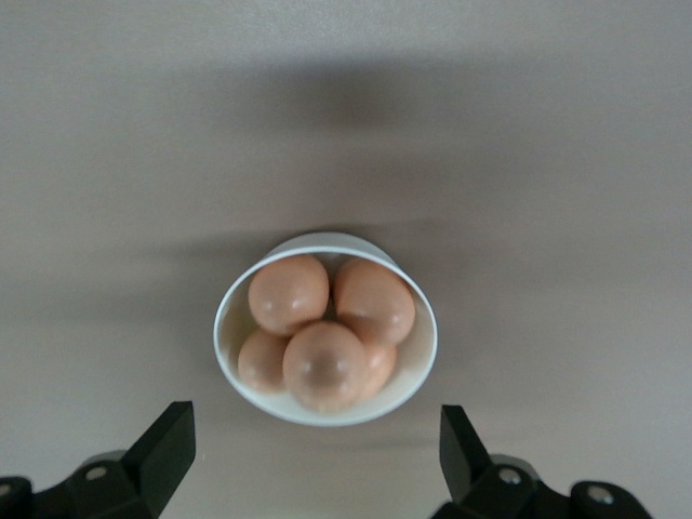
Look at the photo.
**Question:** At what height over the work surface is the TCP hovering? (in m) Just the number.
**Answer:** 0.107

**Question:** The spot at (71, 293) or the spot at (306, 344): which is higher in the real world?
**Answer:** spot at (306, 344)

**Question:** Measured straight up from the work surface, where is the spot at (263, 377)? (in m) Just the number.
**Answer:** 0.052

